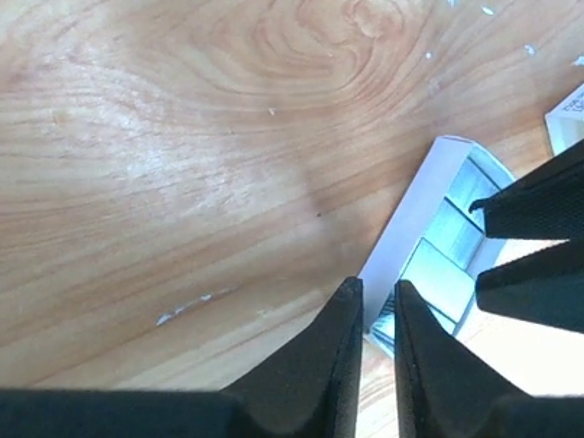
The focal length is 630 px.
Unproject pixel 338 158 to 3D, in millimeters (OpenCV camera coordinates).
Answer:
(12, -15, 150)

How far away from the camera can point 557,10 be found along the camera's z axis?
7.09 inches

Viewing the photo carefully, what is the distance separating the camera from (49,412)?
0.118ft

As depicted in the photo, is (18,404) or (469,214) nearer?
(18,404)

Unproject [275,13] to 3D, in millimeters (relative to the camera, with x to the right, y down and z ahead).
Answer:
(-3, -44, 135)

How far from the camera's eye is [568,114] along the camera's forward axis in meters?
0.180

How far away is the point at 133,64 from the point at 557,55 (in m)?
0.129

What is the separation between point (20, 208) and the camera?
118mm

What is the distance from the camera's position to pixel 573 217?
0.424ft

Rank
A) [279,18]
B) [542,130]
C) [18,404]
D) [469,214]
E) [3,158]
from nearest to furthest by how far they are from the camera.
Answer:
[18,404] < [3,158] < [279,18] < [469,214] < [542,130]

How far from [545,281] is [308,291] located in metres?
0.060

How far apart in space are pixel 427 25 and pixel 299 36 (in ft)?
0.124

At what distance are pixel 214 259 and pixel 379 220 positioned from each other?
1.78 inches

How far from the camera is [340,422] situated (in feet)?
0.270

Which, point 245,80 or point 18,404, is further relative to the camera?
point 245,80

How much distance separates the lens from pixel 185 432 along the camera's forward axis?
0.034 metres

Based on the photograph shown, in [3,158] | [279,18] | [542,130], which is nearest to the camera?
[3,158]

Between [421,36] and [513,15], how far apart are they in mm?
36

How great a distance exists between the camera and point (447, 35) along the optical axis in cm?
16.0

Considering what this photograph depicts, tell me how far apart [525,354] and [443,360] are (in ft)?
0.414

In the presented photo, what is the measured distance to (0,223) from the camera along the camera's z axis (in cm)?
11.7

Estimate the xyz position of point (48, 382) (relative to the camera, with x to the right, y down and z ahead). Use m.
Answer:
(-0.046, 0.031, 0.126)

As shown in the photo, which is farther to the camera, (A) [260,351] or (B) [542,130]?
(B) [542,130]
